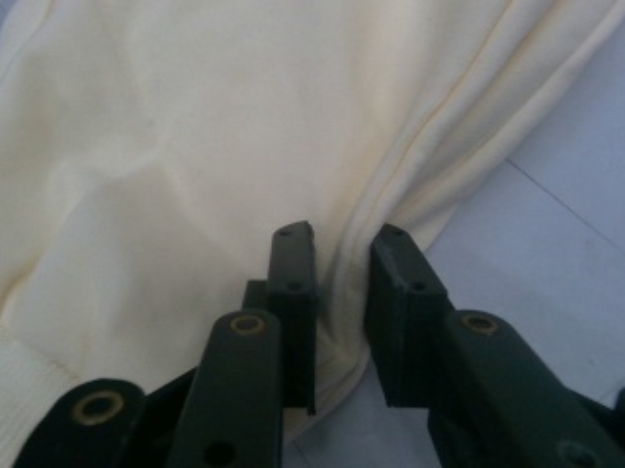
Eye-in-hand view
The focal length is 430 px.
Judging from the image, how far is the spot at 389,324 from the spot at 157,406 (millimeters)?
41 millimeters
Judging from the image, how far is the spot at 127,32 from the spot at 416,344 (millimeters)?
142 millimeters
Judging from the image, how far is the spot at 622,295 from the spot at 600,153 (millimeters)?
39 millimeters
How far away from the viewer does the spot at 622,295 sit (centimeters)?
10.6 centimeters
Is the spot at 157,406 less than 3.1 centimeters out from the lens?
no
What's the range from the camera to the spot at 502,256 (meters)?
0.114 meters
